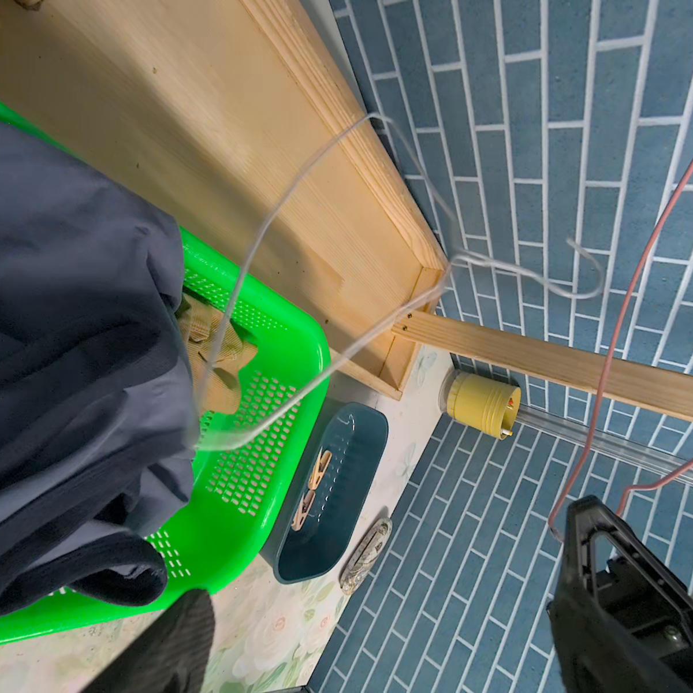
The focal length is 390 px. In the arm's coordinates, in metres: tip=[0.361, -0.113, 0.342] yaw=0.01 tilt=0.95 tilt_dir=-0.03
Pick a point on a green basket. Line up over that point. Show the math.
Green basket: pixel (236, 477)
Going straight down, the gripper lands at: (60, 364)
Gap right in the picture ≈ 0.115 m
Gap up in the picture ≈ -0.199 m
Picture right, in the arm's axes = (cos(yaw), sin(yaw)) = (cos(0.01), sin(0.01)) = (1.000, 0.010)
Picture up, in the arm's axes = (-sin(yaw), cos(yaw)) = (-0.010, 1.000)
Move = gap right × picture right + gap up × picture up = 0.115 × (1.000, 0.010) + (-0.199) × (-0.010, 1.000) = (0.117, -0.198) m
Goal = tip + move = (0.361, -0.113) + (0.117, -0.198) = (0.478, -0.311) m
Distance to move = √(0.117² + (-0.198)²) = 0.230 m
Already lined up (within 0.02 m)? 0.230 ≥ 0.02, so no
